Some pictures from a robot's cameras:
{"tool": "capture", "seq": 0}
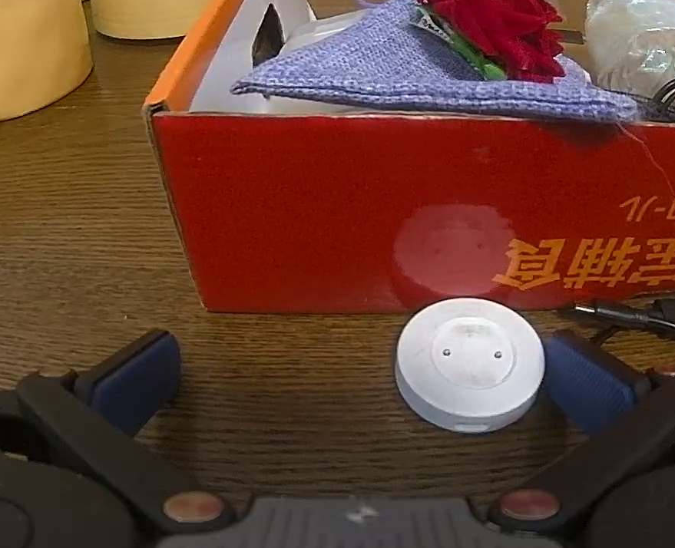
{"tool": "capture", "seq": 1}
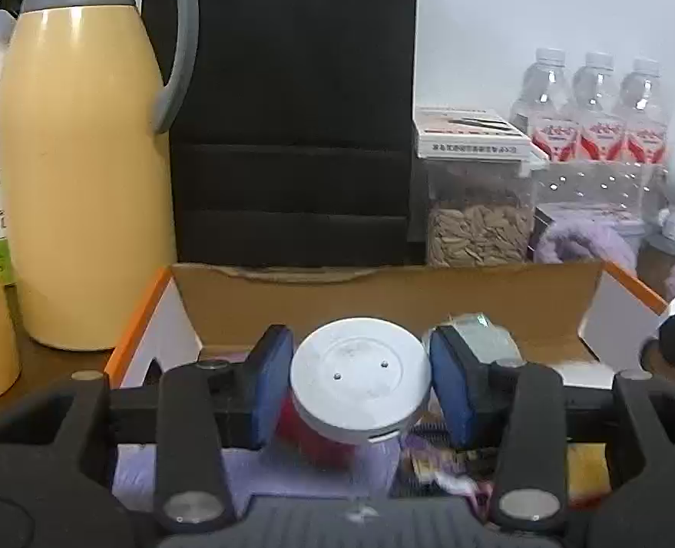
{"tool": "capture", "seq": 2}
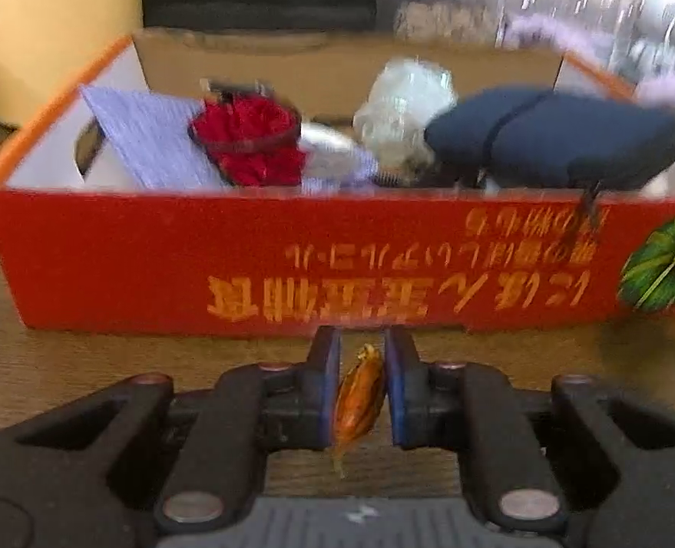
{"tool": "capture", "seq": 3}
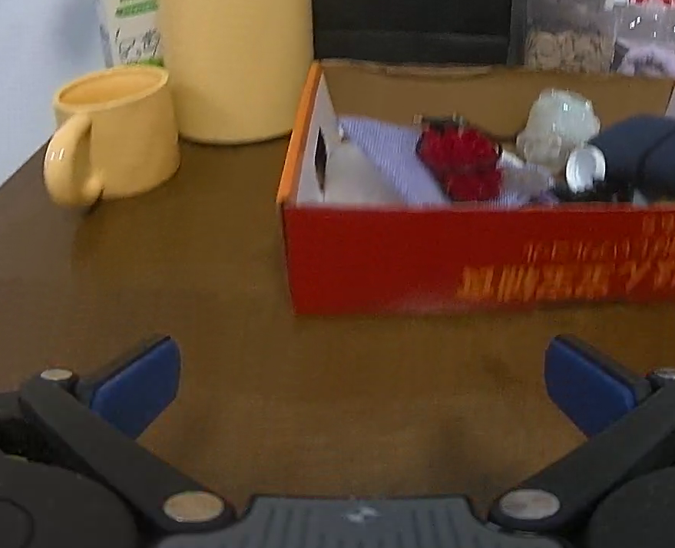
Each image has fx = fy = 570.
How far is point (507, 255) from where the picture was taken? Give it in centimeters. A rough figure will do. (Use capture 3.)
28
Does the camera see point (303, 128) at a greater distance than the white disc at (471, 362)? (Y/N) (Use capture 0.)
N
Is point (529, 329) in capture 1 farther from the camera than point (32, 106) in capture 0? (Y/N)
Y
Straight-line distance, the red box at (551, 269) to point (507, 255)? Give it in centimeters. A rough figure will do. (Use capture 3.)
3
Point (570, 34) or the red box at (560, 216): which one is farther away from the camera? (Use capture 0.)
point (570, 34)
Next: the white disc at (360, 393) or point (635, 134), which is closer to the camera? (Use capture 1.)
white disc at (360, 393)
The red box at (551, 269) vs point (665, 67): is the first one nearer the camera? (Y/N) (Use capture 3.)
Y
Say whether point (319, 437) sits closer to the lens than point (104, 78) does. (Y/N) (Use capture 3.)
Y
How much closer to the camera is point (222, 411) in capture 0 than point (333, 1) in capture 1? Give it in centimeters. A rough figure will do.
31
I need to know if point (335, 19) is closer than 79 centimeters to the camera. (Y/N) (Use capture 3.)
Y
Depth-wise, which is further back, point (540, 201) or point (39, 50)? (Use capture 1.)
point (540, 201)
